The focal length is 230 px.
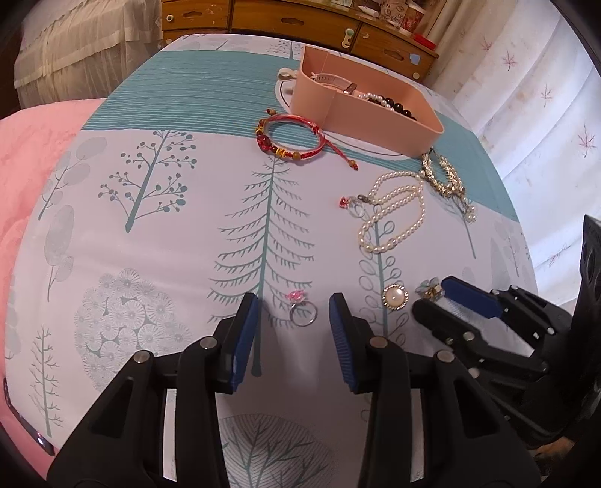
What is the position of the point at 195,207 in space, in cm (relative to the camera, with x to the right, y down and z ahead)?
(-7.0, -2.0, 15.1)

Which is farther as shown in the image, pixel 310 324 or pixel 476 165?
pixel 476 165

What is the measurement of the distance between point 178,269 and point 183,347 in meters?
0.048

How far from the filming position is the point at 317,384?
0.117 metres

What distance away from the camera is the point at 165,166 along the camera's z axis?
0.159 m

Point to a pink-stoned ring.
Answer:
[302,309]

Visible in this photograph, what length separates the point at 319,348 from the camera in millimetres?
128

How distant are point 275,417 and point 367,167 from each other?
0.215 m

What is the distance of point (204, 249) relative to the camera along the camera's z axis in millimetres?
139

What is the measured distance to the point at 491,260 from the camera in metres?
0.197

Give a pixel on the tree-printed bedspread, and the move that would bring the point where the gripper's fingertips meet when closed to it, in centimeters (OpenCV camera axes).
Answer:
(150,233), offset (-9.8, -3.7, 0.4)

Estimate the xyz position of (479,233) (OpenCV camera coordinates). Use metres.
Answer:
(0.221, -0.003, 0.211)

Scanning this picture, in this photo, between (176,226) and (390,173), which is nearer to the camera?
(176,226)

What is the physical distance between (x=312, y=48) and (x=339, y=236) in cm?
25.4

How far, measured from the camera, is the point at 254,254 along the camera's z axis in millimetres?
145

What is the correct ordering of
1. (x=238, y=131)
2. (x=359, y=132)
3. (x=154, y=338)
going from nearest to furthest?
1. (x=154, y=338)
2. (x=238, y=131)
3. (x=359, y=132)

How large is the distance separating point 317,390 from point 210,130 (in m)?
0.222

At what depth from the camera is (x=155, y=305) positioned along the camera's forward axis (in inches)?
4.60

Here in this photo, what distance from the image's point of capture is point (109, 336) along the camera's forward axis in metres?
0.099
